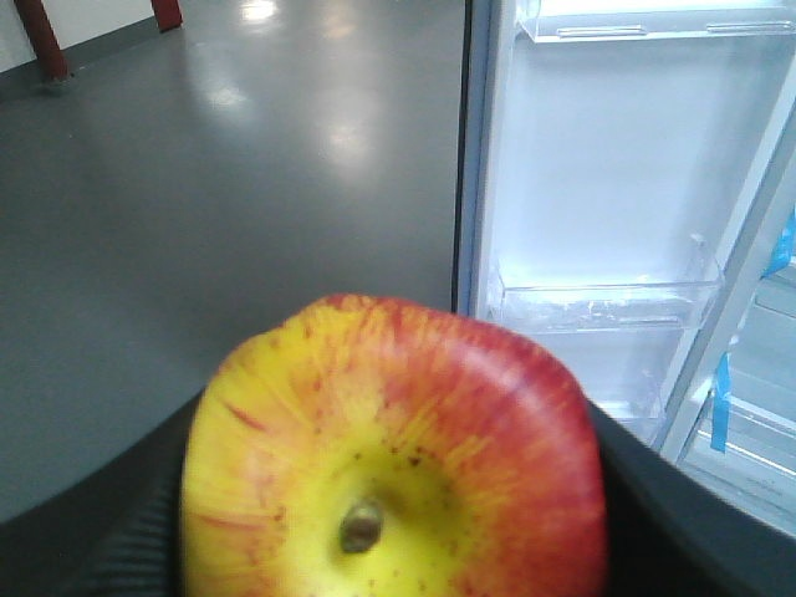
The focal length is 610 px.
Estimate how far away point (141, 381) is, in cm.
167.7
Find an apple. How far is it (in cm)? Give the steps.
Position in the image: (388, 447)
Opposite edges: (188, 445), (597, 445)
Size in pixels = 597 - 188 = 409 px
Real size ≈ 5.8 cm
Depth = focal length * real size / size in pixels = 610 * 5.8 / 409 = 8.7 cm
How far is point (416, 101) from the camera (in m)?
2.919
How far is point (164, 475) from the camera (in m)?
0.081
